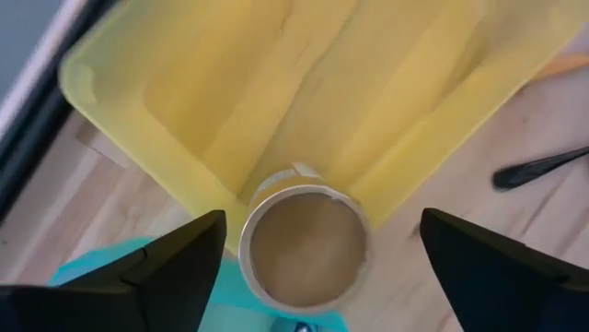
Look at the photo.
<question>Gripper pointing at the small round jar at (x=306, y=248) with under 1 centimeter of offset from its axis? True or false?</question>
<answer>False</answer>
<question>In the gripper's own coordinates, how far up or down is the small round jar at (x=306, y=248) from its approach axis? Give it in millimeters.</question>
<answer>Down: 21 millimeters</answer>
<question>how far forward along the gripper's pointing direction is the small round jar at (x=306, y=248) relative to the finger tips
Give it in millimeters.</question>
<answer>Approx. 13 millimeters</answer>
